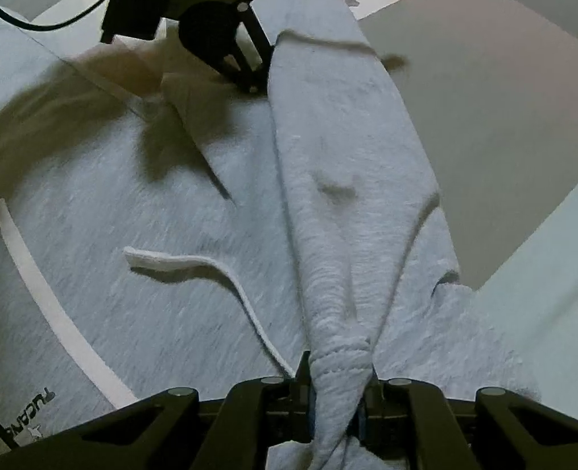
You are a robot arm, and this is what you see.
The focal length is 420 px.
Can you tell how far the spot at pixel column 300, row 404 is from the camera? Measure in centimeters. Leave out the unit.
10
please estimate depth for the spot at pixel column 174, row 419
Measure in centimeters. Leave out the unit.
8
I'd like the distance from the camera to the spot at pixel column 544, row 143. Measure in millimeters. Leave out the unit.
247
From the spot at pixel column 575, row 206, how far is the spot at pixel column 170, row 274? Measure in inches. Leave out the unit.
10
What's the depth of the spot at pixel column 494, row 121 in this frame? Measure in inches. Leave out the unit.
10
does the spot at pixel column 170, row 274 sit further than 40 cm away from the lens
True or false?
false
